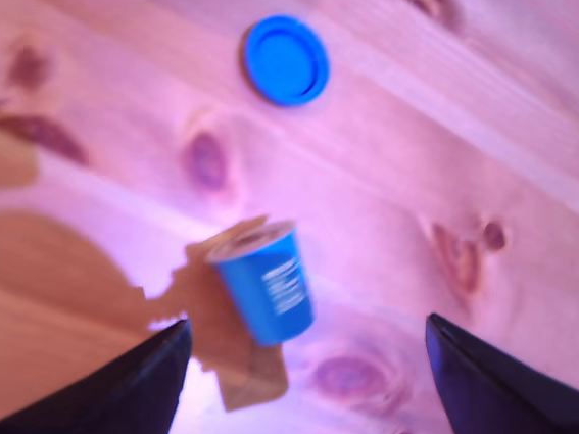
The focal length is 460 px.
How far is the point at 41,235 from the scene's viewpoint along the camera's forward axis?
15.5 centimetres

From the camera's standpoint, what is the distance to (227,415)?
0.174 metres

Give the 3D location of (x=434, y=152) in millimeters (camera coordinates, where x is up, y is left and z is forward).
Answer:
(31, -70, 226)

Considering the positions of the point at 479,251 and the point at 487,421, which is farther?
the point at 479,251

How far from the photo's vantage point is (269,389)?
0.182 meters

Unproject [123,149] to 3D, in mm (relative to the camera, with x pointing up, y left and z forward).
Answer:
(24, 60, 168)

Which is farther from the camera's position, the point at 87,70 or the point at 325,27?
the point at 325,27

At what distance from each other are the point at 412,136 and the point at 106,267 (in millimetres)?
147

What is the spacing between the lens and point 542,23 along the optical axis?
265 mm

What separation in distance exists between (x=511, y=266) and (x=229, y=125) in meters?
0.160

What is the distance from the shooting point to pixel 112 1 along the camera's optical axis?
0.171m

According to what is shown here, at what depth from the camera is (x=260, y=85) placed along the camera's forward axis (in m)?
0.187

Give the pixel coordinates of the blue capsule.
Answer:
(266,282)

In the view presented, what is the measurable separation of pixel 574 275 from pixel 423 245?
10.4 cm

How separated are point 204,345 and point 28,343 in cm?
5.8

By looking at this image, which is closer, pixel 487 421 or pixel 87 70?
pixel 487 421

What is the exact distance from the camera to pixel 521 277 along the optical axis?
0.794ft

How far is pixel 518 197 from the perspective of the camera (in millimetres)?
246
